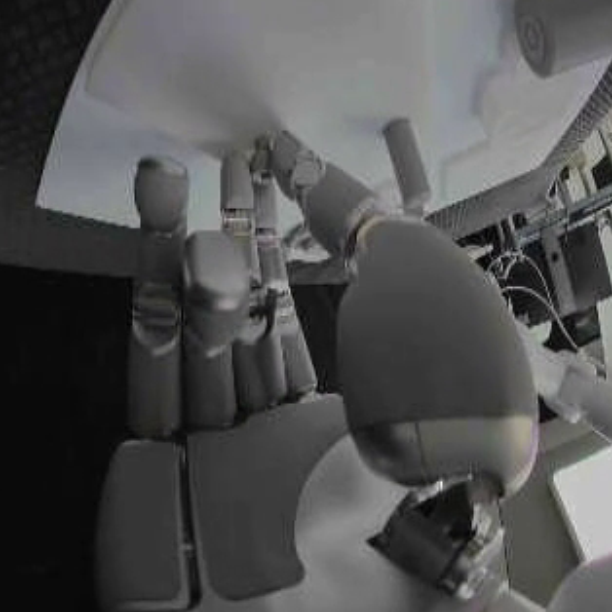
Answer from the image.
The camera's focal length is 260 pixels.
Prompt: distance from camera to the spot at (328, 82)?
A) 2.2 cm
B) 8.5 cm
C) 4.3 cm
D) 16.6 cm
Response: B) 8.5 cm

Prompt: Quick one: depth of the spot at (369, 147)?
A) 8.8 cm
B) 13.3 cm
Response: B) 13.3 cm

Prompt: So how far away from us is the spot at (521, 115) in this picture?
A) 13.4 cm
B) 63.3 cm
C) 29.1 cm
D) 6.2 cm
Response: A) 13.4 cm

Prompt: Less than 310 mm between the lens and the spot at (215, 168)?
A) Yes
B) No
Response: A) Yes

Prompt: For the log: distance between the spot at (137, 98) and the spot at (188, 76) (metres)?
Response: 0.021 m.

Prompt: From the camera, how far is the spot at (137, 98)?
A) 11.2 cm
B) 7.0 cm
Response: B) 7.0 cm

